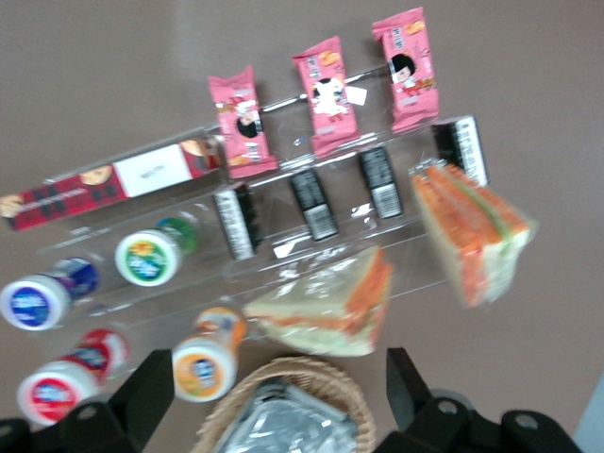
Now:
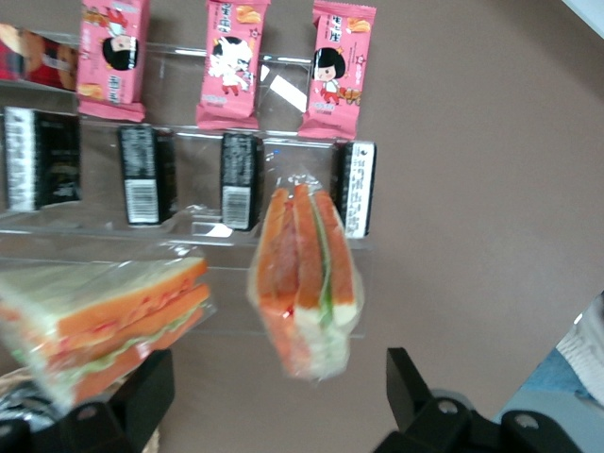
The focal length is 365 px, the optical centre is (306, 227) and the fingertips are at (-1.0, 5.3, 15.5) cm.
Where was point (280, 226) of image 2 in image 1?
[436, 199]
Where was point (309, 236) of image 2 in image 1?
[462, 198]
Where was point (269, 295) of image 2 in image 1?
[464, 245]
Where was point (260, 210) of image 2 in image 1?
[401, 197]
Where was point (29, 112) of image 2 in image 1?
[231, 191]
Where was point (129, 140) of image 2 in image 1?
[300, 183]
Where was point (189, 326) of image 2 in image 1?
[389, 293]
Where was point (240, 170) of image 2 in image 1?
[380, 174]
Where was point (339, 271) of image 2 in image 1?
[502, 212]
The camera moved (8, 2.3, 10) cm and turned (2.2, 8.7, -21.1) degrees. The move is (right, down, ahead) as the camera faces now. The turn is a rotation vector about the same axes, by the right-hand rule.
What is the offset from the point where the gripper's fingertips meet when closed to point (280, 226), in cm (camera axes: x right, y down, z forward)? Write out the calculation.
Same point in image 1: (436, 199)
Lens distortion: small
With the camera's turn undone = (436, 199) rotated by (-2.2, -8.7, 21.1) degrees = (376, 250)
Parallax in x = 376 - 280 = 96 px
Pixels from centre = 376 - 306 = 70 px
Depth = (focal length × move right - pixels from centre × move ahead) / parallax = (365 × 8 - 70 × 10) / 96 = (2920 - 700) / 96 = 2220 / 96 = 23.1 cm
Right of the camera = (x - centre x) × depth / focal length = (280 - 306) × 23.1 / 365 = -1.6 cm
Down from the camera = (y - centre y) × depth / focal length = (226 - 227) × 23.1 / 365 = -0.1 cm
From the fingertips = (right, down, depth) - fingertips = (-1.6, -0.1, 23.1) - (-1.0, 5.3, 15.5) = (-0.6, -5.4, 7.6) cm
Would closing now pinch that exact spot? no
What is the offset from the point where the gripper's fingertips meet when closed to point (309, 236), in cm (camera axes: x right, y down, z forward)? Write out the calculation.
Same point in image 1: (462, 198)
Lens distortion: small
With the camera's turn undone = (462, 198) rotated by (-2.2, -8.7, 21.1) degrees = (399, 258)
Parallax in x = 399 - 309 = 90 px
Pixels from centre = 399 - 306 = 93 px
Depth = (focal length × move right - pixels from centre × move ahead) / parallax = (365 × 8 - 93 × 10) / 90 = (2920 - 930) / 90 = 1990 / 90 = 22.1 cm
Right of the camera = (x - centre x) × depth / focal length = (309 - 306) × 22.1 / 365 = 0.2 cm
Down from the camera = (y - centre y) × depth / focal length = (236 - 227) × 22.1 / 365 = 0.5 cm
From the fingertips = (right, down, depth) - fingertips = (0.2, 0.5, 22.1) - (-1.0, 5.3, 15.5) = (1.2, -4.8, 6.6) cm
Would closing now pinch that exact spot? no
